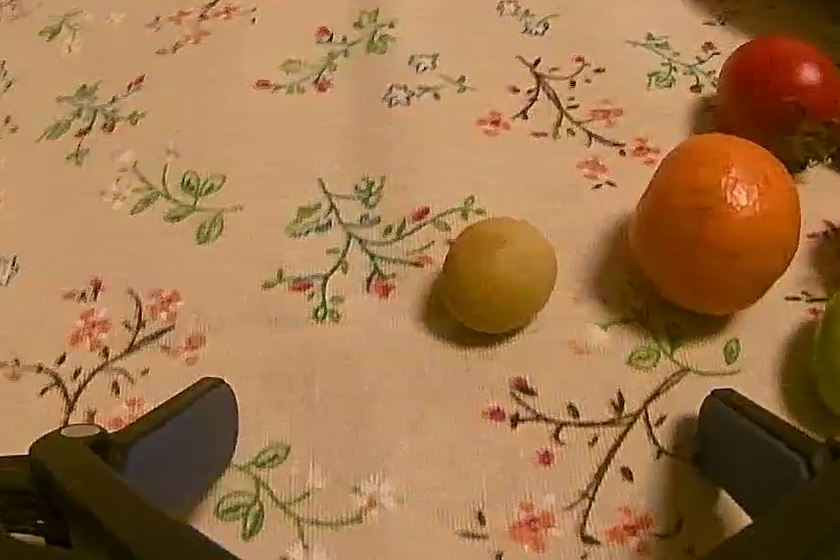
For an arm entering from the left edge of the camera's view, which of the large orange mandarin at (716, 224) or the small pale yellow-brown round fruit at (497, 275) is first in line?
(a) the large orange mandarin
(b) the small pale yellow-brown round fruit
(b)
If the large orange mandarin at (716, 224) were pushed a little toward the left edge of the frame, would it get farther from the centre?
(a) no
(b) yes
(a)
